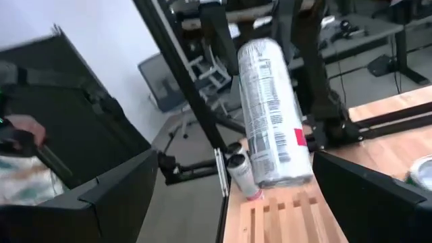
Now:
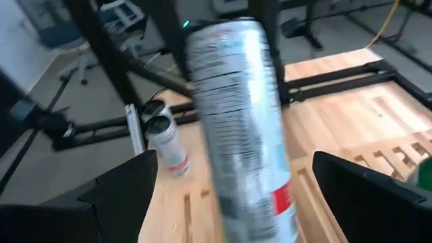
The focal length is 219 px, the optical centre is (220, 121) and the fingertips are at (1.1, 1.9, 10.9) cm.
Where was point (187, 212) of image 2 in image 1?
[253, 221]
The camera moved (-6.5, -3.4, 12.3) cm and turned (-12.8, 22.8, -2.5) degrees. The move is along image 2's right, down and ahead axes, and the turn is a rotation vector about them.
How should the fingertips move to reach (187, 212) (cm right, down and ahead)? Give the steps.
Match in image 1: (253, 221)
Lens distortion: small
Without the rotation = (253, 221) rotated by (12.8, -22.8, 2.5) degrees = (162, 167)
Parallax in y = 167 - 212 = -45 px
Pixels from centre = 167 - 121 = 46 px
Depth = (focal length * move down - pixels from centre * move ahead) / parallax = (219 * (-3.4) - 46 * 12.3) / (-45) = (-744.6 - 565.8) / (-45) = -1310.4 / (-45) = 29.1 cm
Right of the camera = (x - centre x) * depth / focal length = (187 - 220) * 29.1 / 219 = -4.4 cm
Down from the camera = (y - centre y) * depth / focal length = (212 - 121) * 29.1 / 219 = 12.1 cm
Offset = (right, down, depth) - fingertips = (-4.4, 12.1, 29.1) - (1.1, 1.9, 10.9) = (-5.5, 10.2, 18.2) cm
Between the fingers? no
